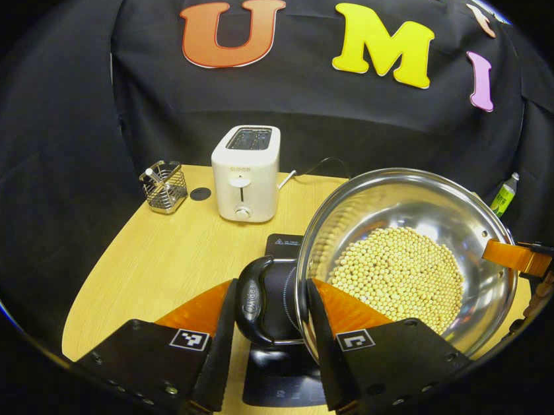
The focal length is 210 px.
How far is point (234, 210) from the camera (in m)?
0.40
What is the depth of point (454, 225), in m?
0.20
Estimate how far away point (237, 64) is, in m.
0.48
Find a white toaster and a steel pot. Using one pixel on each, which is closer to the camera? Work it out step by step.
White toaster: pixel (245, 171), depth ≈ 34.9 cm
Steel pot: pixel (406, 214), depth ≈ 22.1 cm
Comparison: 22.1 < 34.9
Answer: steel pot
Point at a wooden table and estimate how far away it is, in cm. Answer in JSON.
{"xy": [155, 267], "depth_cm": 30.8}
